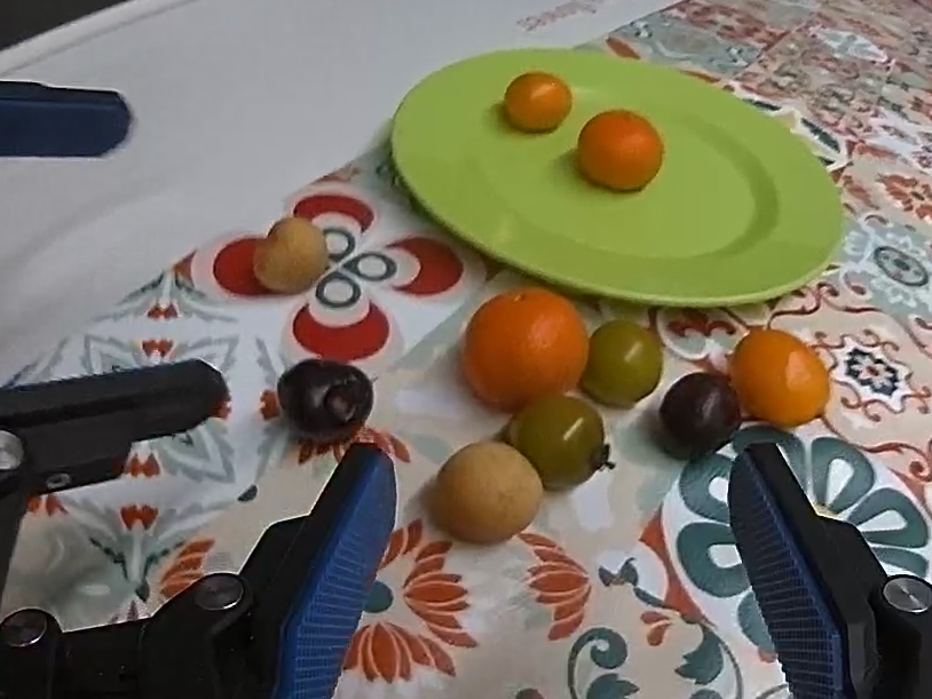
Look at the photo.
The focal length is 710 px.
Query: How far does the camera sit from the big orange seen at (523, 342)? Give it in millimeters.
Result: 206 millimeters
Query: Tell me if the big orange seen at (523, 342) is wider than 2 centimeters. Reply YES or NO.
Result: YES
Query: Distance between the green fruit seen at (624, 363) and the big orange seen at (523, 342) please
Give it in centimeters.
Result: 3.7 centimeters
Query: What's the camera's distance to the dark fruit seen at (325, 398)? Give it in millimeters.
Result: 189 millimeters
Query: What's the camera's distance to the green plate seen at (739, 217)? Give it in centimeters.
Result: 32.6 centimeters
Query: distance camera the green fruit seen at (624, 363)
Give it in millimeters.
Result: 223 millimeters
